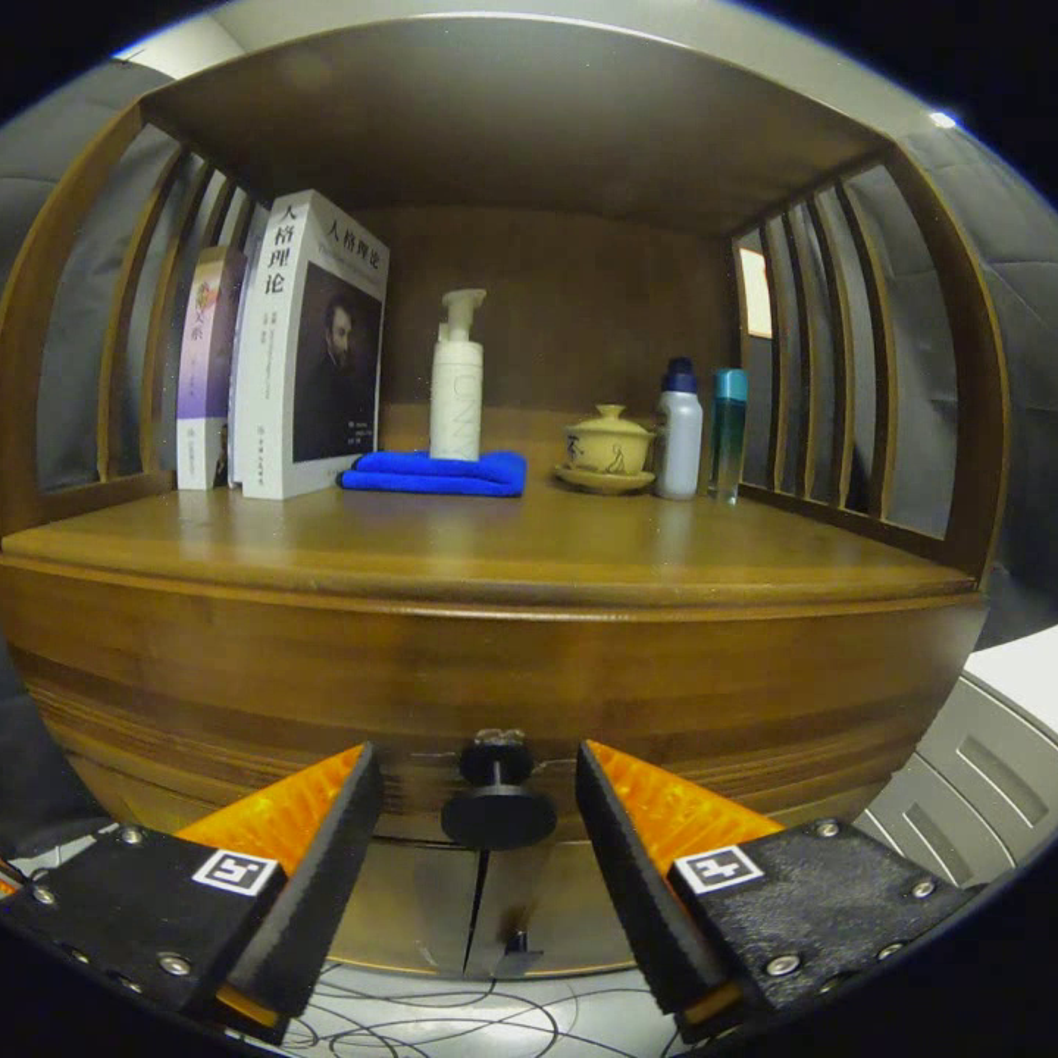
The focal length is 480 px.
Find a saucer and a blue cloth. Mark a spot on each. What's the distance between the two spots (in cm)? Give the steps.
Saucer: pixel (609, 482), depth ~ 36.8 cm
Blue cloth: pixel (393, 472), depth ~ 35.4 cm
Difference in the image plane ~ 16.8 cm
Depth difference = 36.8 - 35.4 = 1.4 cm
Total distance = sqrt(difference in the image plane**2 + depth difference**2) = sqrt(16.8**2 + 1.4**2) = 16.9 cm
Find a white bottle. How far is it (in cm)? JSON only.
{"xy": [457, 354], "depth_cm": 36.4}
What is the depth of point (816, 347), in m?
0.296
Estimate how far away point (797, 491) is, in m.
0.348
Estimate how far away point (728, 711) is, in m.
0.160
